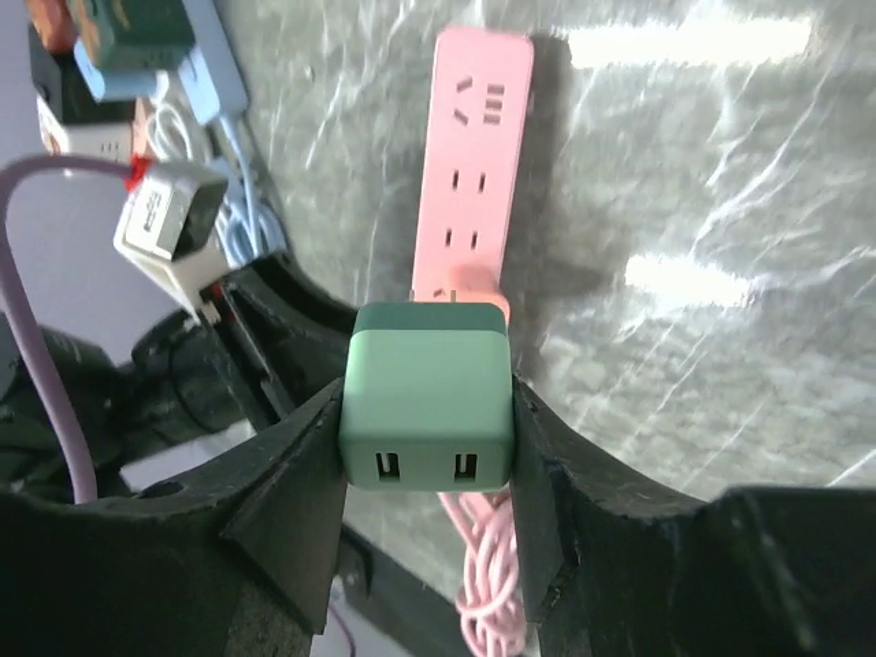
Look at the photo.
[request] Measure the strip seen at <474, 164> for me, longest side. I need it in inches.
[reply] Approximately 4.5 inches.
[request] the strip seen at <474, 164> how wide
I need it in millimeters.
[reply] Looks like 42 millimeters.
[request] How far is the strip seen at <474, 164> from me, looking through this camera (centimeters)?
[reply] 24.3 centimeters, roughly.
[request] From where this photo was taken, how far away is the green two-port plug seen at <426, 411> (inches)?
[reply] That's 4.8 inches.
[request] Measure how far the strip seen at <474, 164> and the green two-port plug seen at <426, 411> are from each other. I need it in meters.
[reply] I get 0.154 meters.
